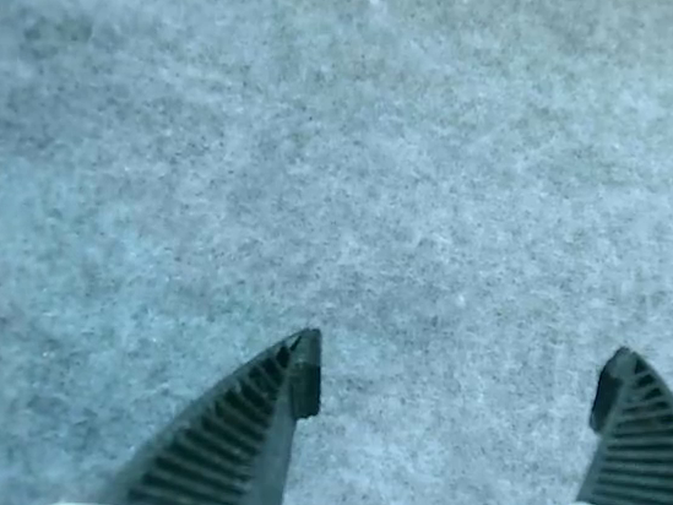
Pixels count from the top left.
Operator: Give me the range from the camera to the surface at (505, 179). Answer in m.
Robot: Estimated at 0.180 m.
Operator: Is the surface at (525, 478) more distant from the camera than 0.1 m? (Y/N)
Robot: Y
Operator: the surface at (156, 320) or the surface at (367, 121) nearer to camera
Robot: Going with the surface at (156, 320).
